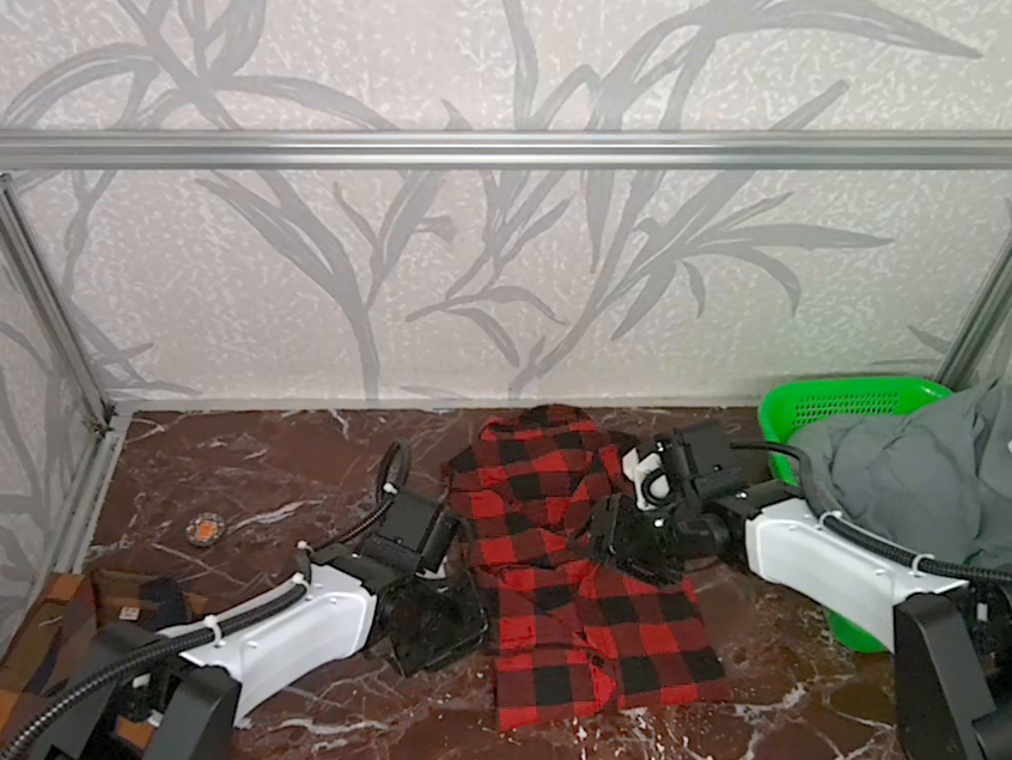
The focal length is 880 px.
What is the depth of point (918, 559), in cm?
57.8
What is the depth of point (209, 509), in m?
1.138
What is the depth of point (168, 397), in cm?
128.8
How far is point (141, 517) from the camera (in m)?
1.131
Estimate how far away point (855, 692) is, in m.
0.978
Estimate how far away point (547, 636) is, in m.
0.942
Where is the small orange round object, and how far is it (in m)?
(202, 529), 1.106 m
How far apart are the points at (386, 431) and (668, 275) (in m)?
0.431
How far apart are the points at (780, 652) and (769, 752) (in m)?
0.121
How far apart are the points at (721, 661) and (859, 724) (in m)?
0.155
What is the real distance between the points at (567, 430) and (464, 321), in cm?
20.3
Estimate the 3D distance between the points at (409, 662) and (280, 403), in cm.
56.3
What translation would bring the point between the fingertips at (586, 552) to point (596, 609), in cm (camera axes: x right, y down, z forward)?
1.1, 6.4, 0.2
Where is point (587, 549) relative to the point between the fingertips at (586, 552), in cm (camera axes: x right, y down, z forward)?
-0.8, -0.8, -7.8
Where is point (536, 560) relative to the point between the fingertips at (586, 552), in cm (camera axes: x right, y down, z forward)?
-5.2, 1.5, 6.0
